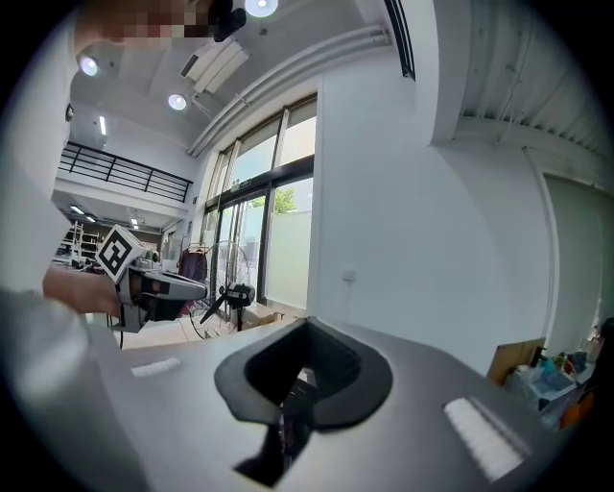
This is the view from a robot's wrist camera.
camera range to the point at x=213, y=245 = 289 cm
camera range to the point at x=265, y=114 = 265 cm
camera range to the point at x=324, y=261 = 127 cm
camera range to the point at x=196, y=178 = 373 cm
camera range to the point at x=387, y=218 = 104 cm
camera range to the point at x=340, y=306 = 115 cm
